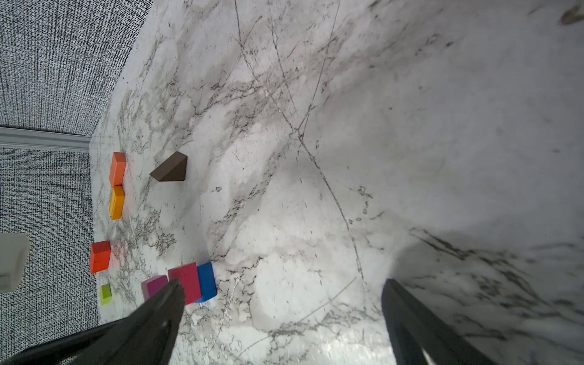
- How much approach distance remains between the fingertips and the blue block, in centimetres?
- 6.9 centimeters along the approach axis.
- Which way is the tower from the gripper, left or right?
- Should be left.
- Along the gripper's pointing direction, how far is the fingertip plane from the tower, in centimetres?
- 6.1 centimeters in the pointing direction.
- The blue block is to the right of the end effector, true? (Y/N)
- N
